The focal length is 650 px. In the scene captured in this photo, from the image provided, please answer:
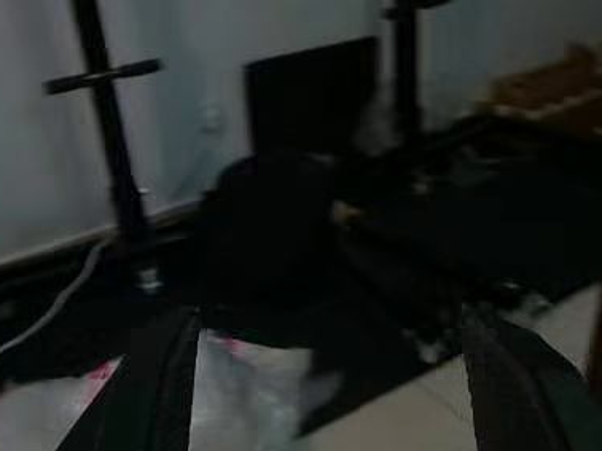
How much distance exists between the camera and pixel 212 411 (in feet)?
3.113

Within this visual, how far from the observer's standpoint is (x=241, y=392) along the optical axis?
3.358 feet

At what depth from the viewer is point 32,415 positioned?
969 mm

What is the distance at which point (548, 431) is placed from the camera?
0.273 ft

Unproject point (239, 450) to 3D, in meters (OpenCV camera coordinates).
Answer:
(-0.093, 0.341, 0.970)

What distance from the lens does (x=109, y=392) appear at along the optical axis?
9.0 centimetres

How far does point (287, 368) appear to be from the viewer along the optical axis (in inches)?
47.38

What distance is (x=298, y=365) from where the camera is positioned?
1.227 m

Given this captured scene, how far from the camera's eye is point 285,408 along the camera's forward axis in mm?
1126

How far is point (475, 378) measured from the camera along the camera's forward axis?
0.357 feet
